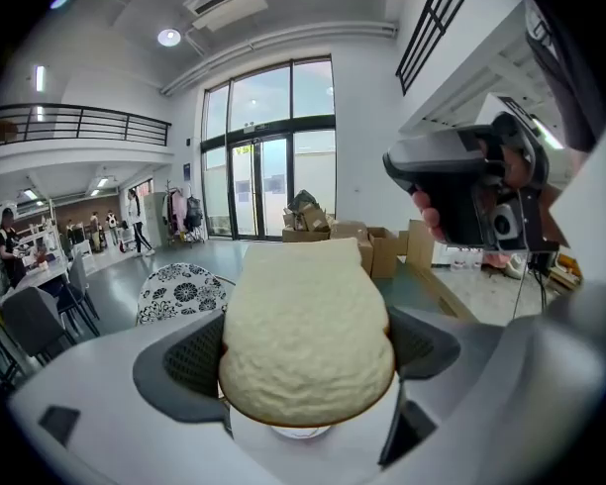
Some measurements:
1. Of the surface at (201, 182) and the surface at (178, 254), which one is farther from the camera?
surface at (201, 182)
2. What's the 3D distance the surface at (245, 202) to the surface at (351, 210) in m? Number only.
2.42
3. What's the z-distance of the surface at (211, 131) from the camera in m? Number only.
3.06
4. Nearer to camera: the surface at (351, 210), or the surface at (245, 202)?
surface at (351, 210)
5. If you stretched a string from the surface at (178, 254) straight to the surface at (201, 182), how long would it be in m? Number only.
2.03
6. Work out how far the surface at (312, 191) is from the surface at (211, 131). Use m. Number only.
3.29
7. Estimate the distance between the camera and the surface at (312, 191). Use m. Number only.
3.02
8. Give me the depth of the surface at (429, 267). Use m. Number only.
2.35
